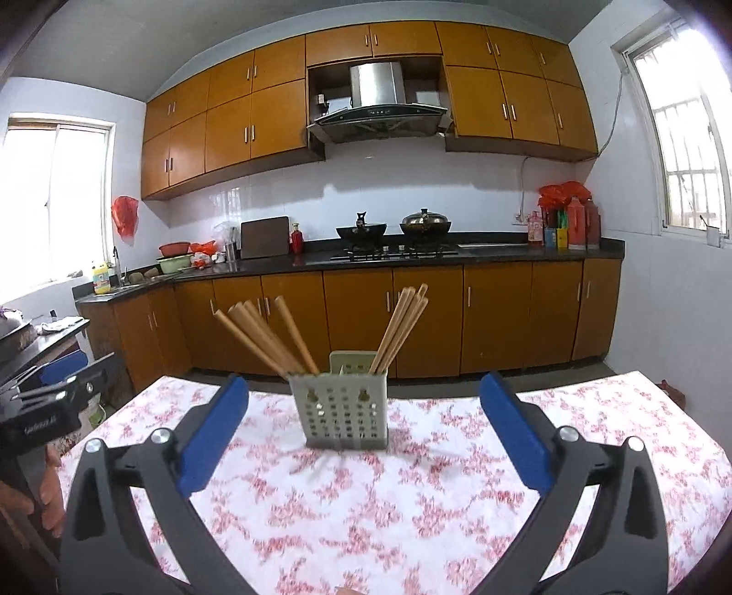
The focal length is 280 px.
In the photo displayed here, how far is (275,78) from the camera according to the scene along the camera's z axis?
56.01 inches

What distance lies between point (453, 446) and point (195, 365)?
2.068 meters

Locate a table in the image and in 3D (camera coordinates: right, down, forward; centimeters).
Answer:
[458,504], at (11.7, 25.8, 27.0)

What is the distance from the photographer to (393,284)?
1.503m

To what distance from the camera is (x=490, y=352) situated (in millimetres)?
1536

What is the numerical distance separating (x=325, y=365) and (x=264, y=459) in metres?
1.329

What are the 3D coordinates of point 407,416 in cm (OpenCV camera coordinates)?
(7.6, 20.9, 46.4)

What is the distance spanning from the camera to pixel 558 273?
1357 mm

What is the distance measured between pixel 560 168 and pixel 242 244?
104.08 inches

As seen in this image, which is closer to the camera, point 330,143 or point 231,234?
point 330,143

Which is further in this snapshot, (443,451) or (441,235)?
(441,235)

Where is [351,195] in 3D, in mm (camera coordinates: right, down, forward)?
(-101, -753, 1959)

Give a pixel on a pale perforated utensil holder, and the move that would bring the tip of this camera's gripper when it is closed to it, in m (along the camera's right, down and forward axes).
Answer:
(346, 412), offset (-0.028, 0.123, 0.242)

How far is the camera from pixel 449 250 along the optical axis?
5.421 ft

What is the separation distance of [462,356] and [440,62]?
194.5cm

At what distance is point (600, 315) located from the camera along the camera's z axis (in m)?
1.367

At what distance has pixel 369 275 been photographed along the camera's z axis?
59.27 inches

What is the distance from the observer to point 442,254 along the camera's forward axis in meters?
1.526
